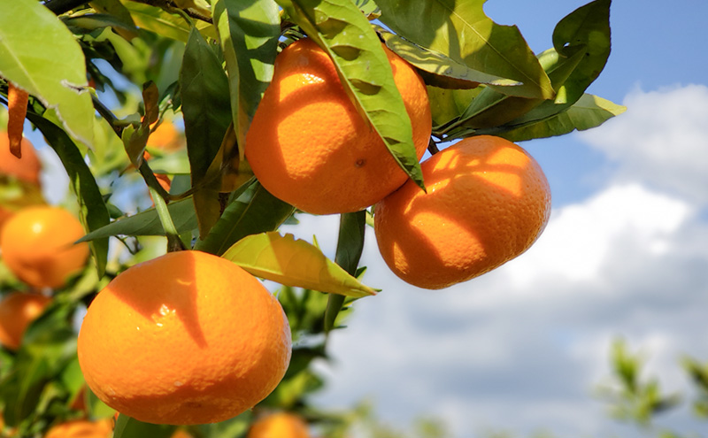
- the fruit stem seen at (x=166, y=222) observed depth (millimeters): 345
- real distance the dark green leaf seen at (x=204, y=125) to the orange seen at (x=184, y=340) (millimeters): 67
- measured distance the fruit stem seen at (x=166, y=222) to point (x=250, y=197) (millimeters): 38
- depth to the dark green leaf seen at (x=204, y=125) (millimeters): 338
